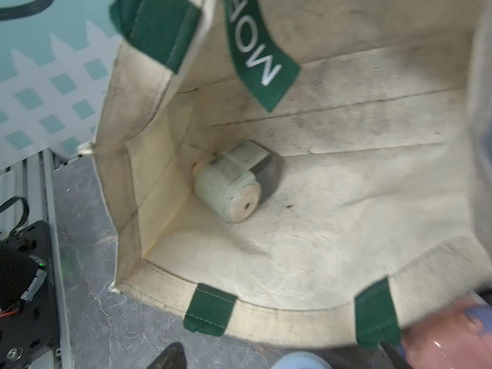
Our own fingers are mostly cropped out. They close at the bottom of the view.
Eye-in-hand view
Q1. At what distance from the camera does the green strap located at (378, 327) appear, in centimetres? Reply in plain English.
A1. It's 17.8 cm away.

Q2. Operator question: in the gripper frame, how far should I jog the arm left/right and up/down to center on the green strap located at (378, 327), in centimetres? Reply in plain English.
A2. Shift 6.4 cm right and 5.5 cm down.

